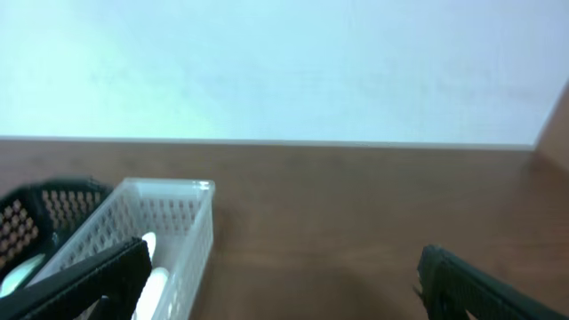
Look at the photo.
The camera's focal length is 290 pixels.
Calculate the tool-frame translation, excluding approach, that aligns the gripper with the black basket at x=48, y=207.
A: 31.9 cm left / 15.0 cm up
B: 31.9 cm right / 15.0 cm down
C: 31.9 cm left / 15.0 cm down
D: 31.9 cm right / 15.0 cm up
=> C: 31.9 cm left / 15.0 cm down
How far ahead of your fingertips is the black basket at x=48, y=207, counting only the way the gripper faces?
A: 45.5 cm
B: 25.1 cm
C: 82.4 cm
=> B: 25.1 cm
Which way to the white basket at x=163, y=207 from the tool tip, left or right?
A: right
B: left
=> B: left
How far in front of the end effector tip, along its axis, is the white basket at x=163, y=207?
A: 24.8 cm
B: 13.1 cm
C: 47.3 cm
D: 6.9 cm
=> A: 24.8 cm
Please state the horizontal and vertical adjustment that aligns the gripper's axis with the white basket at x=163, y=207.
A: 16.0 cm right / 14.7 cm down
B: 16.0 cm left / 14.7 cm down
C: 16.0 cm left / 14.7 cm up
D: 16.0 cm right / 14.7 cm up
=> B: 16.0 cm left / 14.7 cm down
